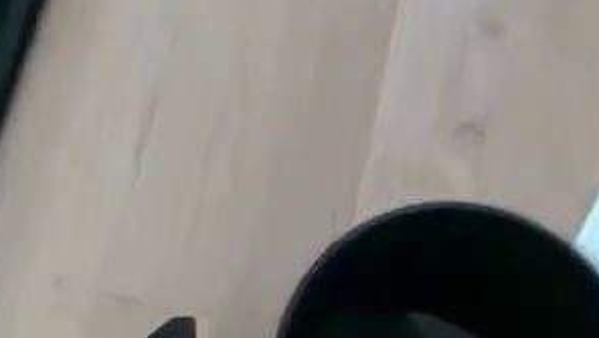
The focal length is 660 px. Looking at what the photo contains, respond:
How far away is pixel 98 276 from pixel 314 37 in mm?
138

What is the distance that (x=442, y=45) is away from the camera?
0.965 ft

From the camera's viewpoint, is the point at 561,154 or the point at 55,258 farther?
the point at 561,154

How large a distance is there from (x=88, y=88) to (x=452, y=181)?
0.523 feet

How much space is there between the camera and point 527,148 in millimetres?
281

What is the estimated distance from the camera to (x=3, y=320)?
0.25 metres

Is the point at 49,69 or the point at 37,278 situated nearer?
the point at 37,278

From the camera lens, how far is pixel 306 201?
0.887 ft

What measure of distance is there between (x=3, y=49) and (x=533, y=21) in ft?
0.75

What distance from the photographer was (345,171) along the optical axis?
275mm

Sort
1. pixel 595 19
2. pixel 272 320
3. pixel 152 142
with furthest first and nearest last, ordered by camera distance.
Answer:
1. pixel 595 19
2. pixel 152 142
3. pixel 272 320

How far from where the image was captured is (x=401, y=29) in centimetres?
29.6

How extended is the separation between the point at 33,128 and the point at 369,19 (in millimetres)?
153

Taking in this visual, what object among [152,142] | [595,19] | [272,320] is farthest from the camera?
[595,19]

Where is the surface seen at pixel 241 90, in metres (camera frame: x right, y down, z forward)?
(-0.025, -0.033, 0.284)

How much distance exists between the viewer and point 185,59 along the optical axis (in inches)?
11.32

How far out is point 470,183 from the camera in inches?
10.86

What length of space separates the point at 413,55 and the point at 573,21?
0.232ft

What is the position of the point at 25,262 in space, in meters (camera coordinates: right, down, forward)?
(-0.112, 0.038, 0.257)

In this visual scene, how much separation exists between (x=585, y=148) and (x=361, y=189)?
0.307 ft

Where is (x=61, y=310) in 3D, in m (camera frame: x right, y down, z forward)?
(-0.095, 0.057, 0.251)

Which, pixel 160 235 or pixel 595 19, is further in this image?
pixel 595 19

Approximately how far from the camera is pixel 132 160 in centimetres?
27.2
